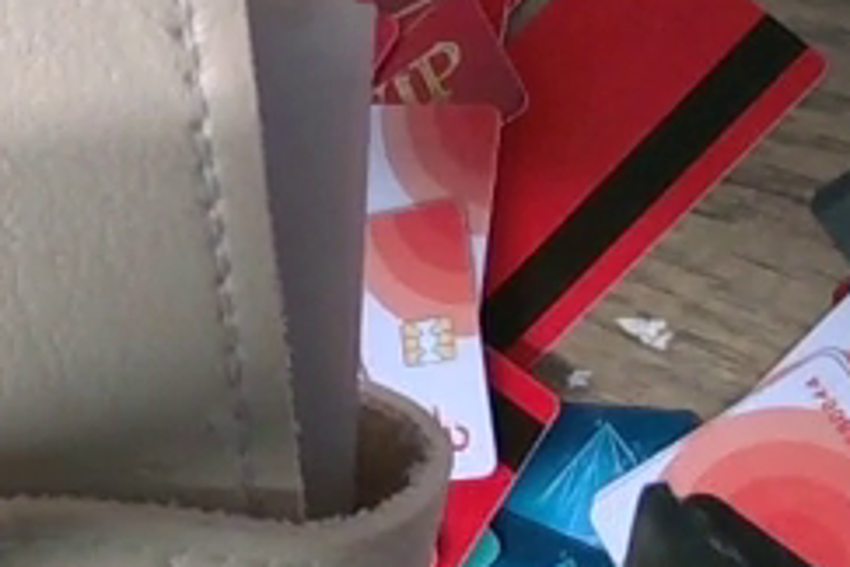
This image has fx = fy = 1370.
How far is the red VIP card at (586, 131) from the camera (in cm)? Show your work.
True span: about 4.9 cm
Edges: (511, 57), (675, 220)
Apparent span = sqrt((675 - 511)^2 + (220 - 57)^2) = 231 px
Depth = focal length * true span / apparent span = 1370 * 4.9 / 231 = 29.1 cm
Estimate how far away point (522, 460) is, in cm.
26.0
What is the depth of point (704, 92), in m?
0.269
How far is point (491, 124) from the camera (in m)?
0.280
